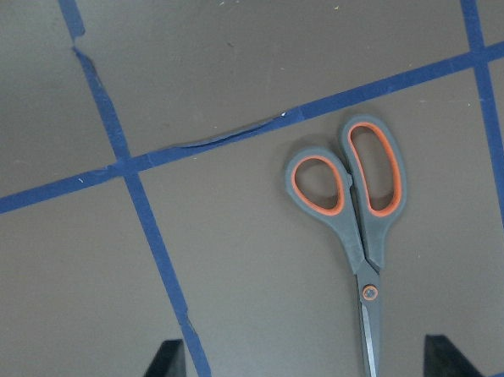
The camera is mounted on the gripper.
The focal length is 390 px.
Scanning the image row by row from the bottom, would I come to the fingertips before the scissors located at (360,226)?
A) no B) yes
B

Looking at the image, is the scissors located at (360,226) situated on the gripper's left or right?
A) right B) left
A

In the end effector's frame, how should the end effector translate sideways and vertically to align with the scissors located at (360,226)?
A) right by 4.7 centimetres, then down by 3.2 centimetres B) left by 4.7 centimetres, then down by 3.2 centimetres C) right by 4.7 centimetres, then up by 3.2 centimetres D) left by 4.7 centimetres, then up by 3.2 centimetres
C

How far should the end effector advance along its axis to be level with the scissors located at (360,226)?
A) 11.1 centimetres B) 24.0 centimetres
A

